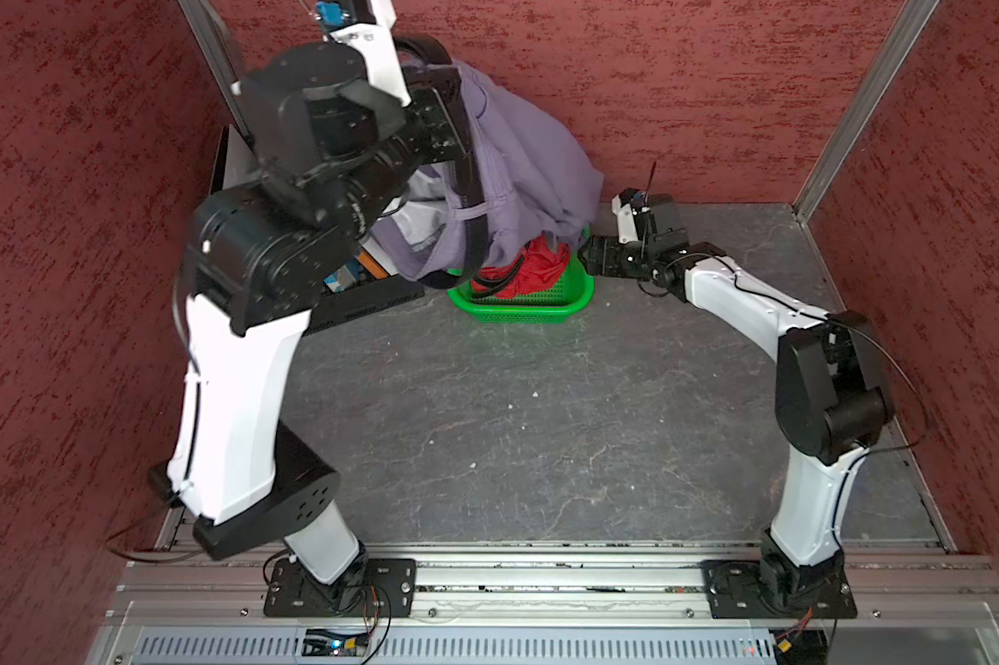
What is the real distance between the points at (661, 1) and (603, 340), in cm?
60.1
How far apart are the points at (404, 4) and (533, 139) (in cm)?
41.0
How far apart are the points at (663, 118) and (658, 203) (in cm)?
39.7
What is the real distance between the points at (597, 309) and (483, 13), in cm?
57.6
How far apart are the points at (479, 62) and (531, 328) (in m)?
0.501
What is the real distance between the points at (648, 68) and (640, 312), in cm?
46.1
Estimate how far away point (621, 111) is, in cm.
107.3
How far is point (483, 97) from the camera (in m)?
0.550
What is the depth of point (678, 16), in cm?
91.8
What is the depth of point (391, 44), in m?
0.407
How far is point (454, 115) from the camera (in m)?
0.420
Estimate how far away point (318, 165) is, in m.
0.334
